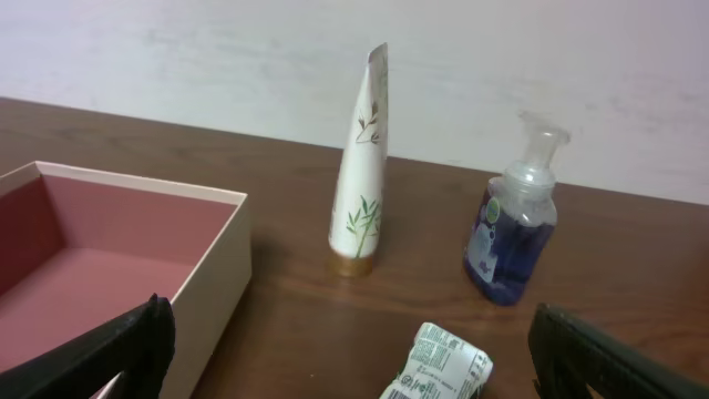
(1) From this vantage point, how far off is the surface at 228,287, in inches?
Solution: 10.8in
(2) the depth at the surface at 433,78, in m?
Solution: 0.546m
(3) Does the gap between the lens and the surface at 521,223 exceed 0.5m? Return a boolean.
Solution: false
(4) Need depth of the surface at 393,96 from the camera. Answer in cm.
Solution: 56.9cm
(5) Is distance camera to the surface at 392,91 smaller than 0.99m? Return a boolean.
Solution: true
